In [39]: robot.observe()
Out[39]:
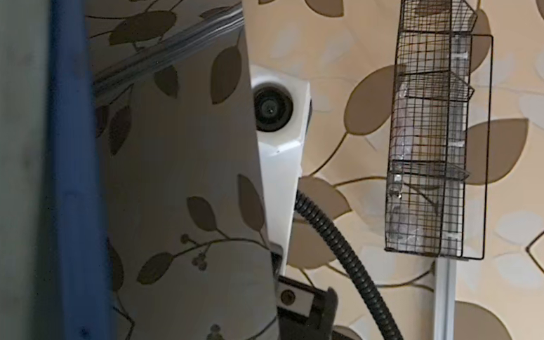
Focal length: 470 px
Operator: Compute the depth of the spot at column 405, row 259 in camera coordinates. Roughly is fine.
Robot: 79 cm
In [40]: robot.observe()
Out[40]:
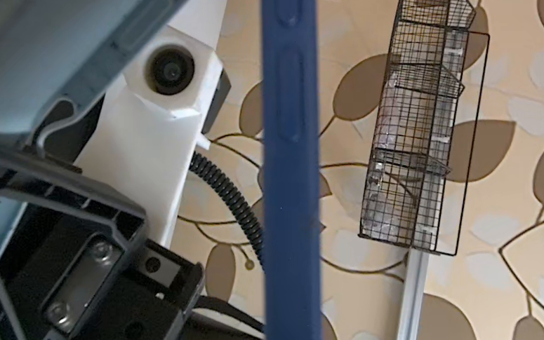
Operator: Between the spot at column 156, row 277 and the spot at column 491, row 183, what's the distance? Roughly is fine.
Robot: 70 cm
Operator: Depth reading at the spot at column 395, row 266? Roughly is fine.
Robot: 78 cm
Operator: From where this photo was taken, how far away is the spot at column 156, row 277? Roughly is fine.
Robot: 19 cm
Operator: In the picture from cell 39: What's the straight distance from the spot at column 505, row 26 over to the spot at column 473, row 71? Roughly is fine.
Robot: 9 cm
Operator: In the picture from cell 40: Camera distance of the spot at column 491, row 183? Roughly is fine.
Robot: 76 cm
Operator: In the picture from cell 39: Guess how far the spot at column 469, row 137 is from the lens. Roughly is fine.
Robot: 78 cm
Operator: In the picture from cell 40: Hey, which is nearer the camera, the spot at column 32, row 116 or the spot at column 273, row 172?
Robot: The spot at column 273, row 172
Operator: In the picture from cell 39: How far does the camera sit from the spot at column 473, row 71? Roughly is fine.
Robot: 79 cm
